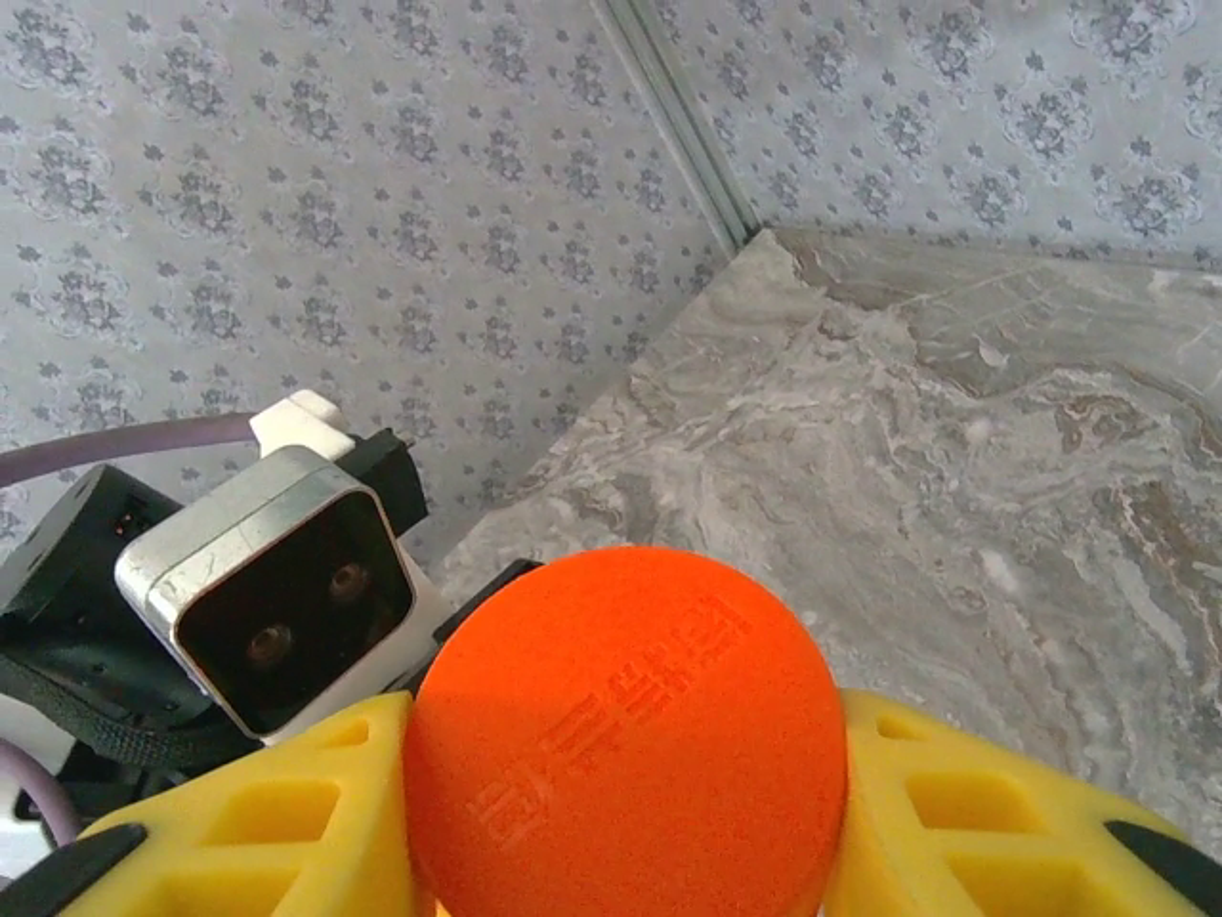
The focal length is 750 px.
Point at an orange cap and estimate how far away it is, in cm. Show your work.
Pixel: (625, 740)
Edge pixels: (407, 732), (844, 732)
Size in pixels = 844 − 407 = 437 px
Real size ≈ 4.7 cm
Depth = focal length × real size ÷ size in pixels = 750 × 4.7 ÷ 437 = 8.1 cm
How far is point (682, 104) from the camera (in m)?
0.767
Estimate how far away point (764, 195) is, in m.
0.808
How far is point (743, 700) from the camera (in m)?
0.080
